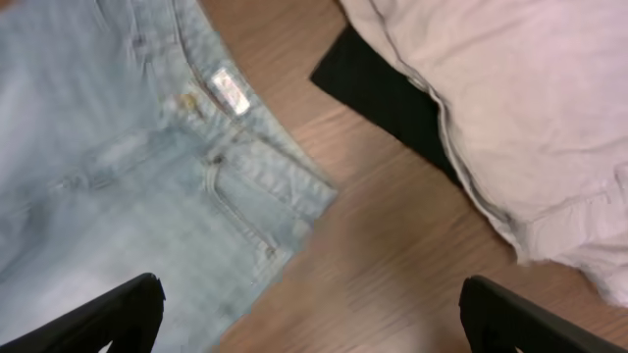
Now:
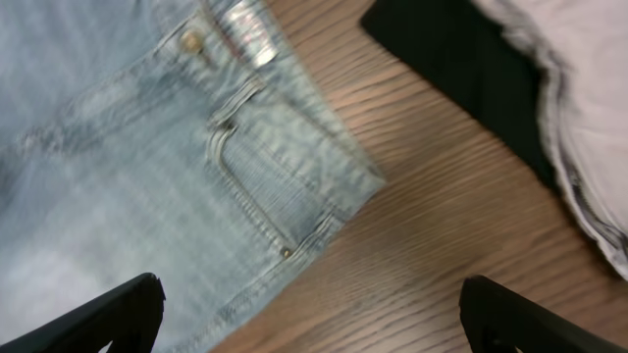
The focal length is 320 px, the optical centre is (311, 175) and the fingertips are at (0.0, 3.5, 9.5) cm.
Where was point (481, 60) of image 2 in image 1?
[397, 99]
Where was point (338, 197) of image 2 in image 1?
[304, 206]
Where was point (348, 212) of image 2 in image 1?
[313, 216]
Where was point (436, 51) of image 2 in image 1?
[366, 94]
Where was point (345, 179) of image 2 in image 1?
[309, 192]
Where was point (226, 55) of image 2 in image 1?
[213, 108]
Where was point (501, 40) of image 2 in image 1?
[408, 85]
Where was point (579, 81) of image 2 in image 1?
[455, 110]
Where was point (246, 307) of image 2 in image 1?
[241, 301]
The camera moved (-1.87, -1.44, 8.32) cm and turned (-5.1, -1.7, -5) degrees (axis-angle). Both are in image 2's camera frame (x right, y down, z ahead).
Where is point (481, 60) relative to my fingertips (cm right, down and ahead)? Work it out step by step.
In image 1: (397, 99)
Lens distortion: small
With the camera's turn undone = (397, 99) rotated by (5.1, 1.7, 5) degrees = (417, 76)
Disparity in x = 417 - 481 = -64 px
Pixels from centre = 417 - 311 = 106 px
Depth = (focal length * move right - pixels from centre * move ahead) / disparity = (320 * (-1.87) - 106 * 8.32) / (-64) = (-598.4 - 881.92) / (-64) = -1480.32 / (-64) = 23.1 cm
Right of the camera ≈ 12.4 cm
Down from the camera ≈ -8.4 cm
From the fingertips = (right, down, depth) - fingertips = (12.4, -8.4, 23.1) - (0.0, 3.5, 9.5) = (12.4, -11.9, 13.6) cm
Is that point where the fingertips would close? no
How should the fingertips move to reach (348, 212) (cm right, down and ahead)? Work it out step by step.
In image 1: (313, 216)
Lens distortion: small
With the camera's turn undone = (313, 216) rotated by (5.1, 1.7, 5) degrees = (320, 188)
Disparity in x = 320 - 348 = -28 px
Pixels from centre = 320 - 311 = 9 px
Depth = (focal length * move right - pixels from centre * move ahead) / disparity = (320 * (-1.87) - 9 * 8.32) / (-28) = (-598.4 - 74.88) / (-28) = -673.28 / (-28) = 24.0 cm
Right of the camera = (x - centre x) * depth / focal length = (348 - 311) * 24.0 / 320 = 2.8 cm
Down from the camera = (y - centre y) * depth / focal length = (212 - 175) * 24.0 / 320 = 2.8 cm
From the fingertips = (right, down, depth) - fingertips = (2.8, 2.8, 24.0) - (0.0, 3.5, 9.5) = (2.8, -0.7, 14.5) cm
Is that point where the fingertips would close? no
